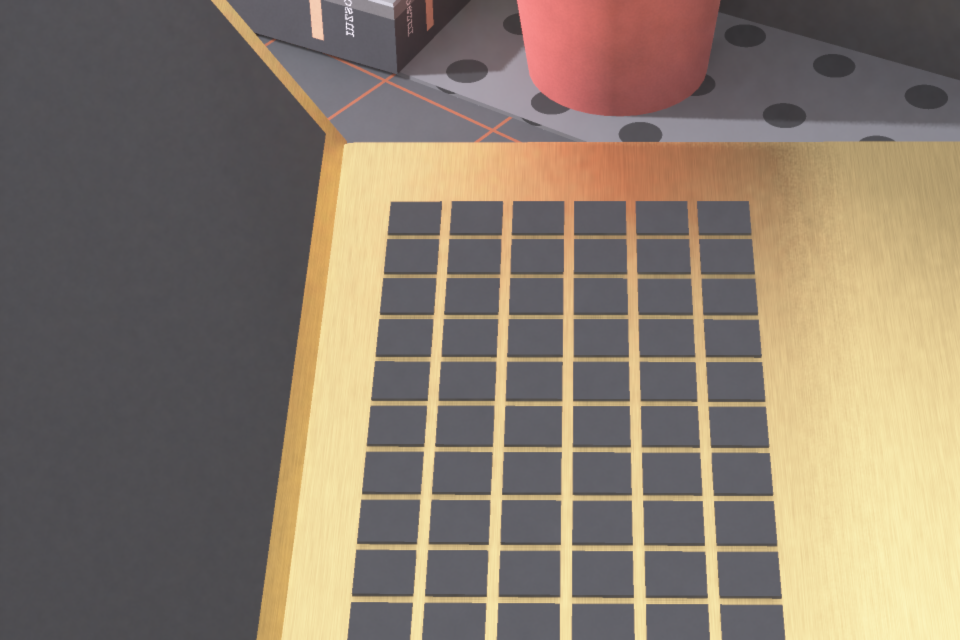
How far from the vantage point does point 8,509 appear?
0.554 metres

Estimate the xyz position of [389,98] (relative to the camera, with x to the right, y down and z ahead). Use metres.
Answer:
(-0.031, -0.075, 0.840)

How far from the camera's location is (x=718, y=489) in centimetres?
66.9

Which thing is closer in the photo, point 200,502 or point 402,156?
point 200,502

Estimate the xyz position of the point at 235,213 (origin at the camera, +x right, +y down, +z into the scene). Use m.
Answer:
(-0.070, -0.030, 0.710)

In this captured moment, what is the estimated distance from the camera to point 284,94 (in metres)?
0.773

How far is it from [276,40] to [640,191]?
16.5 centimetres

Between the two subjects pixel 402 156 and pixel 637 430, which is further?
pixel 402 156

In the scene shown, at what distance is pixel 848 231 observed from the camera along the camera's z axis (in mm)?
755

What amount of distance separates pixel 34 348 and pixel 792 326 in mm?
237

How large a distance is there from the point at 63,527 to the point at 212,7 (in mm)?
235

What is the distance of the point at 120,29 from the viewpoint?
69.8cm

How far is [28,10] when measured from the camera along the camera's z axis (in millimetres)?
657

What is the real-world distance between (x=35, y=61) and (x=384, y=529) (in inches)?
6.05

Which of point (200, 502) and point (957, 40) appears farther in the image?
point (957, 40)

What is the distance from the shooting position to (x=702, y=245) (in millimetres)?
750

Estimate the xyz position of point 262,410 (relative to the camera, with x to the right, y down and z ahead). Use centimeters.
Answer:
(-5.9, 2.5, 67.4)

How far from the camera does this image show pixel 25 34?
2.134 feet

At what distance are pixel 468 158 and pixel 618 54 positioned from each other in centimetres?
6.2

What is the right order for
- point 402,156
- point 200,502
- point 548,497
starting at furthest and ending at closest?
1. point 402,156
2. point 548,497
3. point 200,502

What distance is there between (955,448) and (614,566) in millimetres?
105

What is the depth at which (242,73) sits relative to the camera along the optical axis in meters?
0.753

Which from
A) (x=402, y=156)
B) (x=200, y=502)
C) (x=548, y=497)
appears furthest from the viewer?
(x=402, y=156)
